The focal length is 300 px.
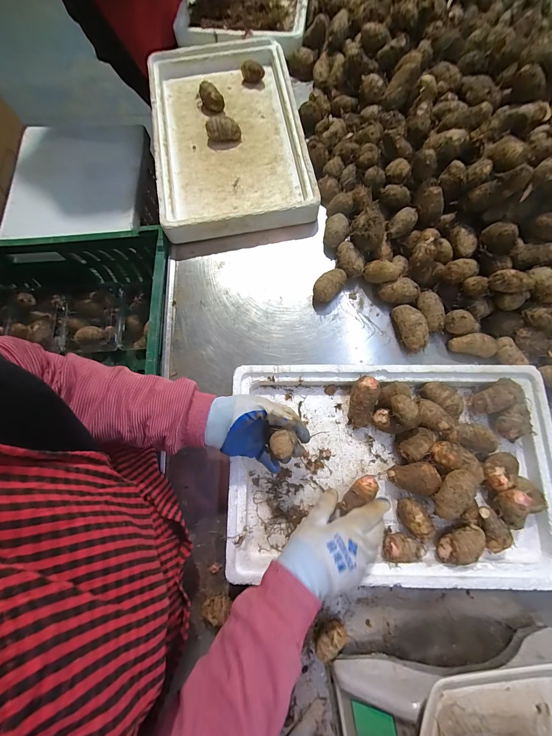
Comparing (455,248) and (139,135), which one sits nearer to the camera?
(455,248)

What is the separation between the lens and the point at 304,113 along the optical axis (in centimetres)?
62.6

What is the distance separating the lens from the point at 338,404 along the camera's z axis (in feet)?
1.56

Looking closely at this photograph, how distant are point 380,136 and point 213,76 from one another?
436mm

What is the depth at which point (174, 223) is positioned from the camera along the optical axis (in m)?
0.55

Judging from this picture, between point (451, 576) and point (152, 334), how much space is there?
580 millimetres

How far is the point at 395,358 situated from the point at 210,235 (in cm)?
42.0

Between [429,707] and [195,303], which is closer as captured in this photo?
[429,707]

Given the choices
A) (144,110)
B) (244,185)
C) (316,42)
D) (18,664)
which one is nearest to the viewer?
(18,664)

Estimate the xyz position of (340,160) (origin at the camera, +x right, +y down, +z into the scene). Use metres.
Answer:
(0.128, -0.415, 0.594)

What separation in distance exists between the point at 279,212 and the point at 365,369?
338mm

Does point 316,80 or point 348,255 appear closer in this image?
point 348,255

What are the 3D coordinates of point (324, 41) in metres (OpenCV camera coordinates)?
(0.109, -0.727, 0.661)

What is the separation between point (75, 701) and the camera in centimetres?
14.5

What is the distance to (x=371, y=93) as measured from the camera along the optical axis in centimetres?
58.3

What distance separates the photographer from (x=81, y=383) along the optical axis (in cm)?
34.0

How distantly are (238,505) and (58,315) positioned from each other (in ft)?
2.23

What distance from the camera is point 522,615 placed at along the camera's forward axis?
41.9cm

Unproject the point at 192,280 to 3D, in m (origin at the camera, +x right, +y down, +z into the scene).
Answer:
(-0.161, -0.168, 0.570)

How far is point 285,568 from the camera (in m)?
0.33

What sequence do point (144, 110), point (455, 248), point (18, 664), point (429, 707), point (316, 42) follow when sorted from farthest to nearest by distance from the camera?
1. point (144, 110)
2. point (316, 42)
3. point (455, 248)
4. point (429, 707)
5. point (18, 664)

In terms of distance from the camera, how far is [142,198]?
101.6 centimetres

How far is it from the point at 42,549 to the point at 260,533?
1.024ft
